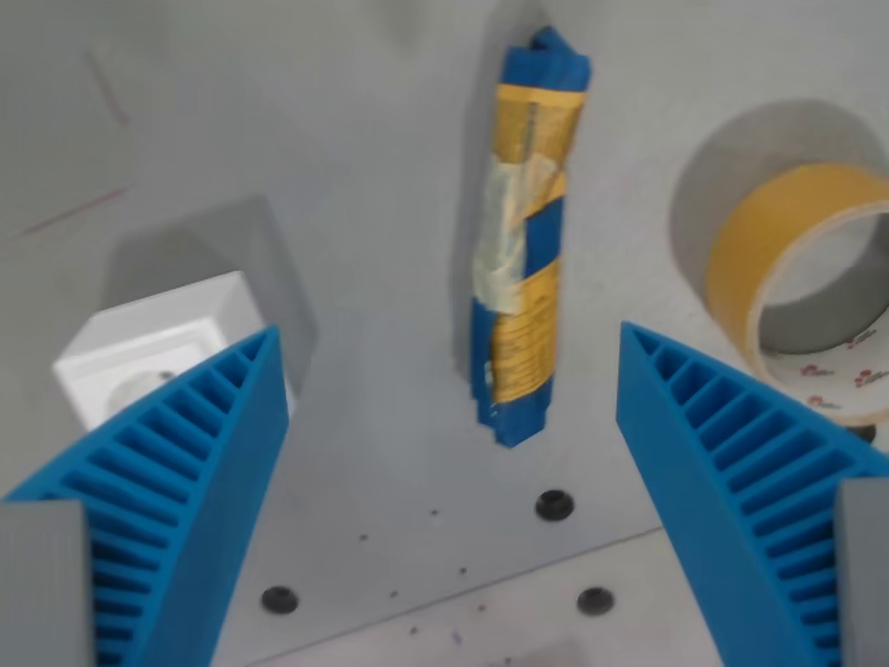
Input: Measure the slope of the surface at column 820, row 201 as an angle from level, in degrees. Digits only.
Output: 90
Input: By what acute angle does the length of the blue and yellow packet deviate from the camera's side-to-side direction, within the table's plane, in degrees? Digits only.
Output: 89
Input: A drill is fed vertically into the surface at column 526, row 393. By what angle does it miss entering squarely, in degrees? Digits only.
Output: 37
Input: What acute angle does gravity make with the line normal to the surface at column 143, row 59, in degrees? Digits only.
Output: 0
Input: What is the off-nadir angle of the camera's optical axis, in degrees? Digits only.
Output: 24
